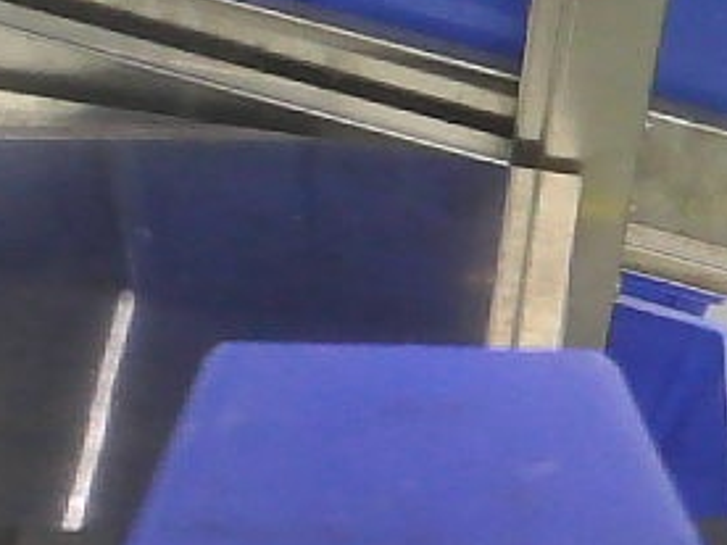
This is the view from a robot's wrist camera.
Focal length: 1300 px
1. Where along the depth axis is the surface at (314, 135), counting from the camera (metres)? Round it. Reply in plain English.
The camera sees the surface at (314, 135) at a depth of 0.68 m.
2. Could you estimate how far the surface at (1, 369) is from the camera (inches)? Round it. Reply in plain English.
The surface at (1, 369) appears at a camera distance of 19 in.
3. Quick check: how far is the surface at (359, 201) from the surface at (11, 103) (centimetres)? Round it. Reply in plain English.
Taking depth into account, the surface at (359, 201) and the surface at (11, 103) are 20 cm apart.
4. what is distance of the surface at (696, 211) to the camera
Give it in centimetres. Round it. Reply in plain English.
The surface at (696, 211) lies at roughly 70 cm from the camera.
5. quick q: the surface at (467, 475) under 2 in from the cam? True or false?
false
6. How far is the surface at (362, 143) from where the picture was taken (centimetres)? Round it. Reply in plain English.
Seen from the camera, the surface at (362, 143) lies at a depth of 67 cm.
